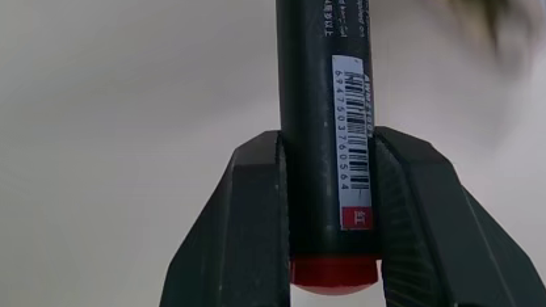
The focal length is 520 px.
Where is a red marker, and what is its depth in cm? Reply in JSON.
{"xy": [314, 63], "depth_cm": 9.0}
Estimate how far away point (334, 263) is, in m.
0.08
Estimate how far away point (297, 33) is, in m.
0.09
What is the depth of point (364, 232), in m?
0.08
